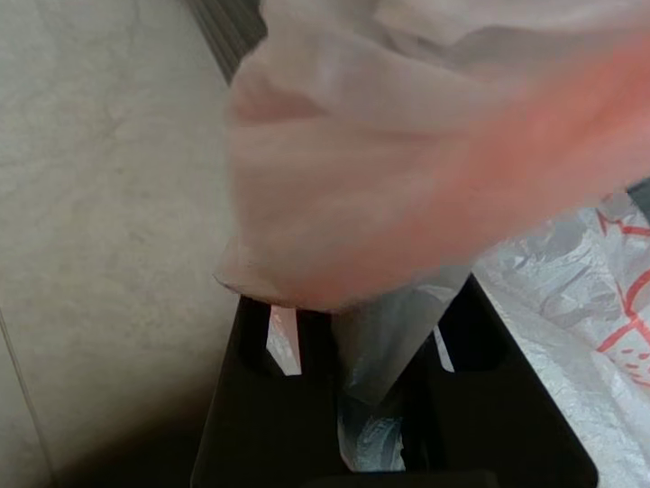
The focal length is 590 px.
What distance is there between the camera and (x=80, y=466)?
0.539 m

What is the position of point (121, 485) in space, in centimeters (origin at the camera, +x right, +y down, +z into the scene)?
(-16.5, 19.5, 46.8)

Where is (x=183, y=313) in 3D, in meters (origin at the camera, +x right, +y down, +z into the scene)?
(-0.115, 0.055, 0.467)

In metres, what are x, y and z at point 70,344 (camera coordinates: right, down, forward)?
(-0.197, 0.077, 0.442)

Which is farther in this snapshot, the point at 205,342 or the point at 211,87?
the point at 205,342

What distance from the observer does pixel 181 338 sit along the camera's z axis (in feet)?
1.588

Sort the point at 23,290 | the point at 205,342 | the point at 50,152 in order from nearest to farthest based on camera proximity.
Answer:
the point at 50,152 < the point at 23,290 < the point at 205,342

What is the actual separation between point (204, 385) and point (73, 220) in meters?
0.218

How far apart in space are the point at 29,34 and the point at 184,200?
14.4cm

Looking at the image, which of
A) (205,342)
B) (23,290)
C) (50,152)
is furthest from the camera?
(205,342)

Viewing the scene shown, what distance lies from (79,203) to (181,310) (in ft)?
0.429

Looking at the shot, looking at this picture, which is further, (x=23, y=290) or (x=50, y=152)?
(x=23, y=290)

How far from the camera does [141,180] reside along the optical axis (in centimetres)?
37.9

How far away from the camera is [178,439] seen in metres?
0.521

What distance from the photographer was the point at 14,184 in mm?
347

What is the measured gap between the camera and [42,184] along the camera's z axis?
354 mm

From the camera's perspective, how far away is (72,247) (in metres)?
0.390

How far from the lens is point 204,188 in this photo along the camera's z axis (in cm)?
40.2

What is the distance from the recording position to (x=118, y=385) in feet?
1.608

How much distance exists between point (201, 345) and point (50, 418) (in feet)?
0.458

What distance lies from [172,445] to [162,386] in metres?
0.052

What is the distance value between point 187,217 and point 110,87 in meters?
0.110
